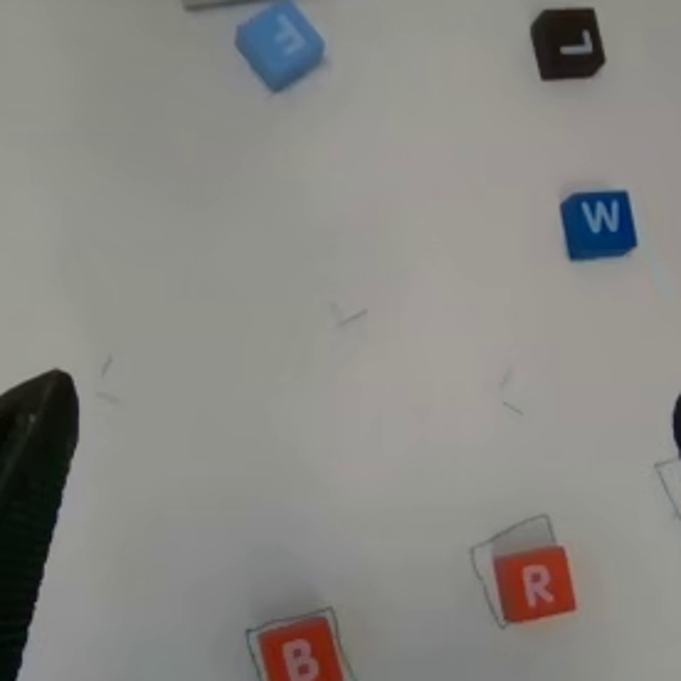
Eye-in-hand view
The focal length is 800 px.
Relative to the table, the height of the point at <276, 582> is 0 mm.
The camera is 351 mm above the table.
